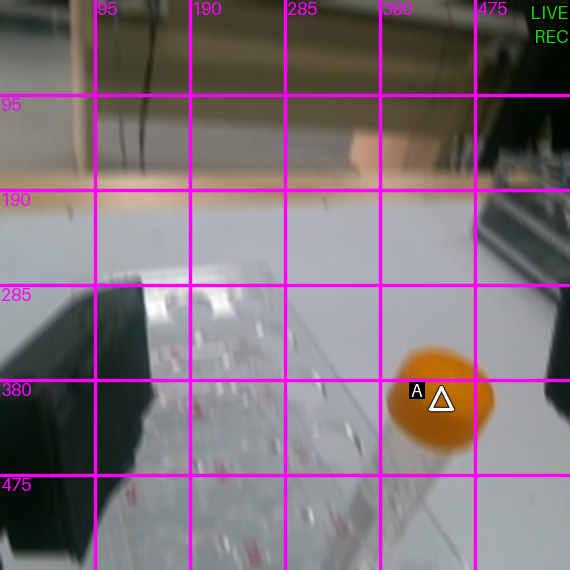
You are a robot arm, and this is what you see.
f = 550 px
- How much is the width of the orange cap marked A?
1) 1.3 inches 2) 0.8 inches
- 2) 0.8 inches
